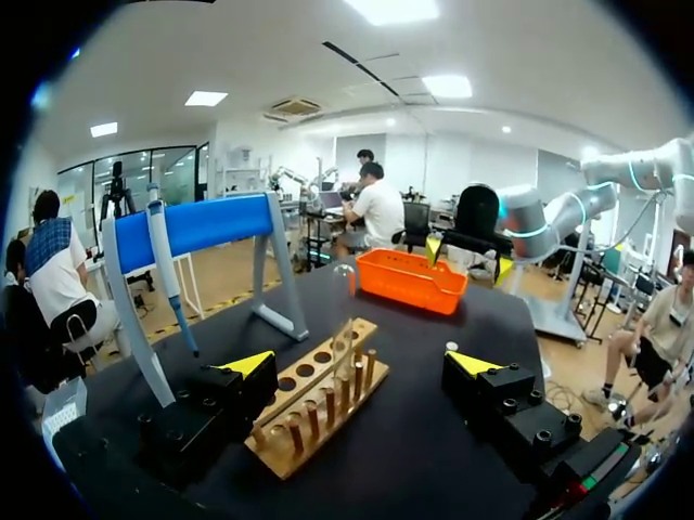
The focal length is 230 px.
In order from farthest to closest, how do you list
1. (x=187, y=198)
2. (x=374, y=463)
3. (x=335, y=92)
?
(x=187, y=198) > (x=335, y=92) > (x=374, y=463)

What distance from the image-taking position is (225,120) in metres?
3.38

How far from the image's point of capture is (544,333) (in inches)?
63.06

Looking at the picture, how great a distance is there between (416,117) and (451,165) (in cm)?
144.1

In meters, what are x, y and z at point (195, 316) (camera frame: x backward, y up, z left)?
(-1.643, -0.404, 1.444)

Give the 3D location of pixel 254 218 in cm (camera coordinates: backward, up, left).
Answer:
(-34.2, 8.7, 17.0)

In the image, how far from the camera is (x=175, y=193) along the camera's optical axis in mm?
3951

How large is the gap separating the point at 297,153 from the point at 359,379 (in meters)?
6.09

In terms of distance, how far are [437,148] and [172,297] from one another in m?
5.51

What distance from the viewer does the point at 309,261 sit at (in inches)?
101.36

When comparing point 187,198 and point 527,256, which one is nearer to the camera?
point 527,256

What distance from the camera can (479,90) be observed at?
204.7 cm

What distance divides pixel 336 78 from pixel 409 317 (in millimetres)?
3282

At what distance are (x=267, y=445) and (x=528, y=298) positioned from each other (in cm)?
281.6

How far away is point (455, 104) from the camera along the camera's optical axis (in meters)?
2.74

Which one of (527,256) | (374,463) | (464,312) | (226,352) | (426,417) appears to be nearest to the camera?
(374,463)

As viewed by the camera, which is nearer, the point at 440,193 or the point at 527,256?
the point at 527,256

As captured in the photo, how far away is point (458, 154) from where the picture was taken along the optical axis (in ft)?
14.06

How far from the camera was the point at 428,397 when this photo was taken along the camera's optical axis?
30.4 cm

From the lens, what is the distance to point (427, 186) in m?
4.88

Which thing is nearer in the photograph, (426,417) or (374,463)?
(374,463)

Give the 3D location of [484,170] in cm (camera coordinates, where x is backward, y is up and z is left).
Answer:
(-410.8, 218.0, -271.0)

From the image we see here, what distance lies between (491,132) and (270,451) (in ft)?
16.97
